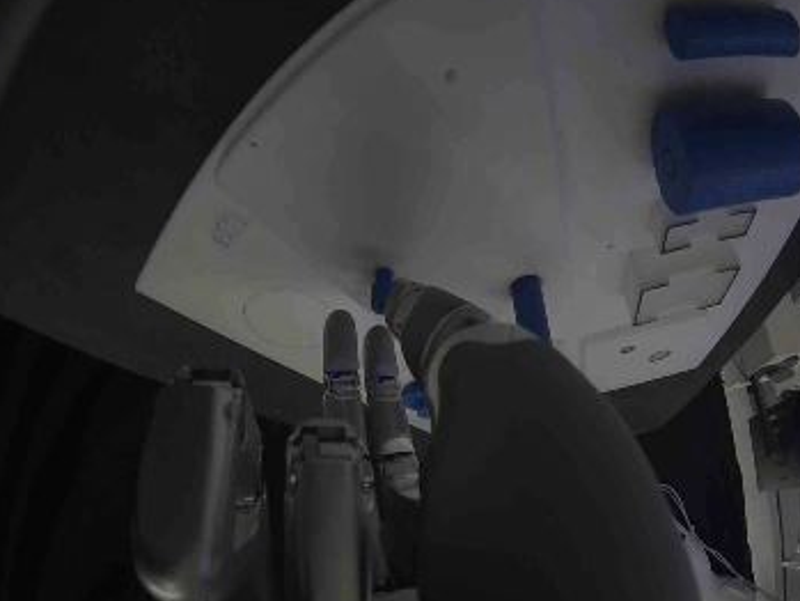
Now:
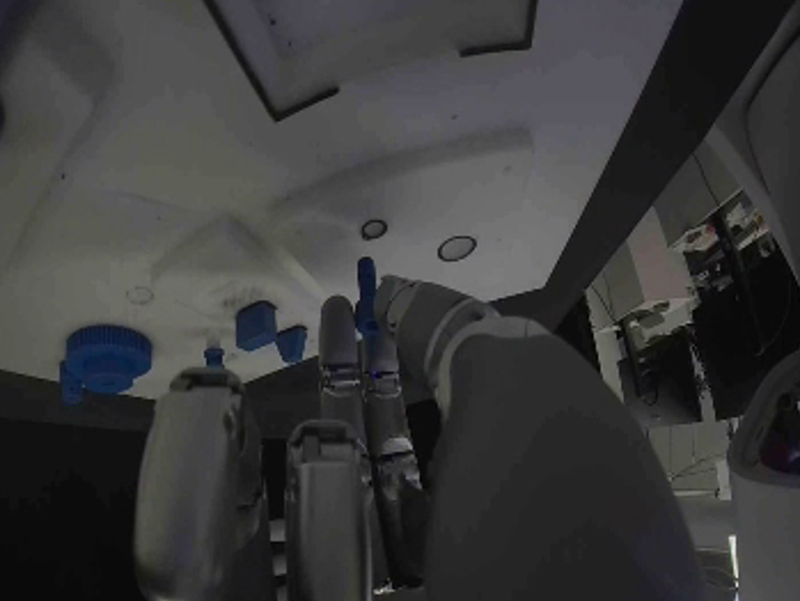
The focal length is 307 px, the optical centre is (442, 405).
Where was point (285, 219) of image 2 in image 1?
[591, 342]
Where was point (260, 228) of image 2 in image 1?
[576, 344]
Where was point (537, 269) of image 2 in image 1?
[695, 358]
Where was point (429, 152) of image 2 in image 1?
[664, 319]
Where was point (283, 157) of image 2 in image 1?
[606, 319]
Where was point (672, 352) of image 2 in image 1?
out of view
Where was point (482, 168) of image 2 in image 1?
[684, 324]
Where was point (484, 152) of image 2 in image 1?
[687, 318]
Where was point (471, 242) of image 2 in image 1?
[667, 351]
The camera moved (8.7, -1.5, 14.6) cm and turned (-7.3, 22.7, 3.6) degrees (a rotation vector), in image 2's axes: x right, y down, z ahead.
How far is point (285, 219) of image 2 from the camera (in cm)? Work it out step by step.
In image 1: (591, 342)
Lens distortion: too large to triangulate
Depth: about 11.1 cm
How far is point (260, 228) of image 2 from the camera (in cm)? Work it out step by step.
In image 1: (576, 344)
Lens distortion: too large to triangulate
Depth: about 11.1 cm
